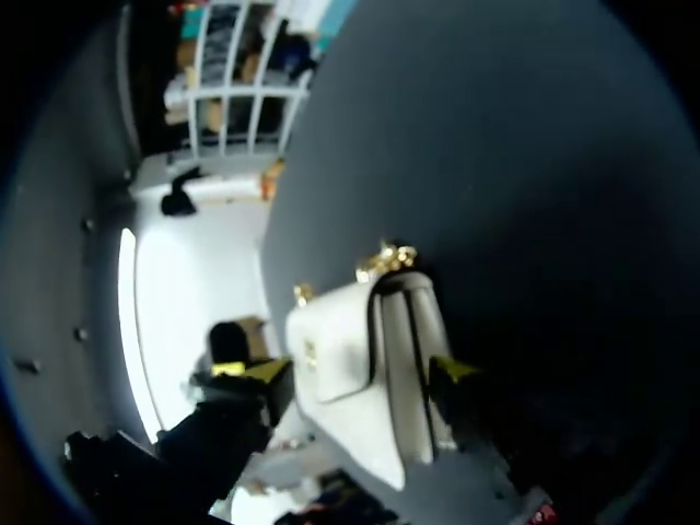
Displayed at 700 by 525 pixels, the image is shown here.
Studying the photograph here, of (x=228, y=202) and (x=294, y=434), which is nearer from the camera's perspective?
(x=294, y=434)

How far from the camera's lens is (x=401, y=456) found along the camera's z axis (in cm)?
9.3

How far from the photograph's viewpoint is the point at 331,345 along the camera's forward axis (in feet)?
0.463

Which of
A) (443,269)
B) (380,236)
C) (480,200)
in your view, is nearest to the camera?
(480,200)

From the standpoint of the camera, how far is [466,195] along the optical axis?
108 mm

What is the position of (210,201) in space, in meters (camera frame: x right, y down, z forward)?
(-1.951, -0.913, 2.489)

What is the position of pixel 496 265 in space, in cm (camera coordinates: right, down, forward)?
(6.6, -0.3, 9.9)

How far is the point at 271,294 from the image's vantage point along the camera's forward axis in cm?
78.3

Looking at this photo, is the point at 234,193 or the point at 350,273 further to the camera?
the point at 234,193

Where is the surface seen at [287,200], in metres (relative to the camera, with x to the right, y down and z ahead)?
(-0.144, -0.140, 0.430)

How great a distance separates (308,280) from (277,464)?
2803 mm

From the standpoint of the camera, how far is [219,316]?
2180mm

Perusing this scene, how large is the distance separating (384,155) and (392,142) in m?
0.013

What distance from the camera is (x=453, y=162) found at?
110 mm

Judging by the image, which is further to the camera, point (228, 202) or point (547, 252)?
point (228, 202)

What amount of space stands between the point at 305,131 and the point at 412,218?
0.270m

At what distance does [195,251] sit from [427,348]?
114.06 inches

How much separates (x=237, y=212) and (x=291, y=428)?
274.3 centimetres

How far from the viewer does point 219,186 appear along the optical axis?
8.411ft

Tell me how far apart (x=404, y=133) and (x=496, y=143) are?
0.071 metres

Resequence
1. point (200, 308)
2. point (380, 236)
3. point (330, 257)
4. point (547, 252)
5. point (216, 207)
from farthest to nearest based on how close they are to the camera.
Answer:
point (216, 207), point (200, 308), point (330, 257), point (380, 236), point (547, 252)

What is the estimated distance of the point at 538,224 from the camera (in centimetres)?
7.7

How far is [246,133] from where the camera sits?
2.956 meters
